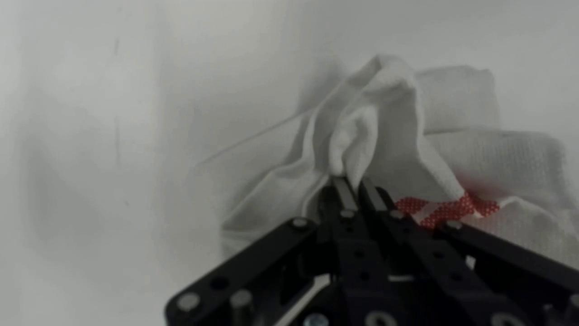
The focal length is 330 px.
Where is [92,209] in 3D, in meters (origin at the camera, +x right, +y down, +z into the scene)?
(-0.105, 0.025, 0.178)

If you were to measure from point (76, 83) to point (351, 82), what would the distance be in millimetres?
135

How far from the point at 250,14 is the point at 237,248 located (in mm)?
119

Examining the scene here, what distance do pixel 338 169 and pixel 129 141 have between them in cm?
10.7

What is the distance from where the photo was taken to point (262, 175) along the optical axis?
17.5 cm

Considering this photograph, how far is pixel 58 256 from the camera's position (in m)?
0.183

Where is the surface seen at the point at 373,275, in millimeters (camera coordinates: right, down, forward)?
(22, 30, 89)

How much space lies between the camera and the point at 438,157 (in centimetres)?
15.6

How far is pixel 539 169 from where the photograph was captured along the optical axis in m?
0.150

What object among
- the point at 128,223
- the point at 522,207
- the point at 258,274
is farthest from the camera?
the point at 128,223

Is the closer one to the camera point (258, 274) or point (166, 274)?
point (258, 274)

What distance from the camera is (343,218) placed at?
0.127m

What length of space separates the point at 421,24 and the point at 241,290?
0.148 meters

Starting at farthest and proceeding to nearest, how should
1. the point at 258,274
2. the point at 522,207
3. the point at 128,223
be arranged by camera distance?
the point at 128,223
the point at 522,207
the point at 258,274

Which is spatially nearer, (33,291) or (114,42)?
(114,42)

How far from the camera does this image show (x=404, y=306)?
0.078m

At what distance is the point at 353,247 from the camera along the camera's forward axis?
101mm

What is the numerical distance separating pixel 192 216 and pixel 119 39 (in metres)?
0.095

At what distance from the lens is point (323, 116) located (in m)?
0.162

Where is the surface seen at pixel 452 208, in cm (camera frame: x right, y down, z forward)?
(7.8, 2.2, 15.9)

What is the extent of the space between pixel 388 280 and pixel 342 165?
7.8 centimetres

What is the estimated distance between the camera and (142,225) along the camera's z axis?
180 mm

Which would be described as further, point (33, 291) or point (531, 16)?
point (33, 291)
